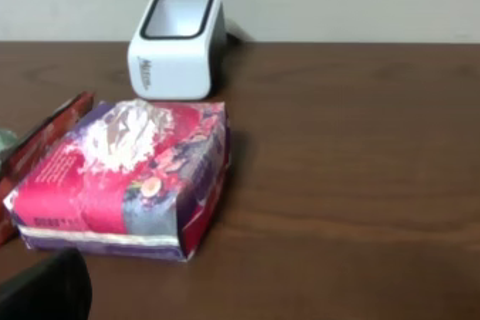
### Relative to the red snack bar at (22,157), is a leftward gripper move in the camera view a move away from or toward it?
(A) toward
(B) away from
(A) toward

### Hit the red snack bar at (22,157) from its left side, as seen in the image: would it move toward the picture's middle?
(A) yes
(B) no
(A) yes

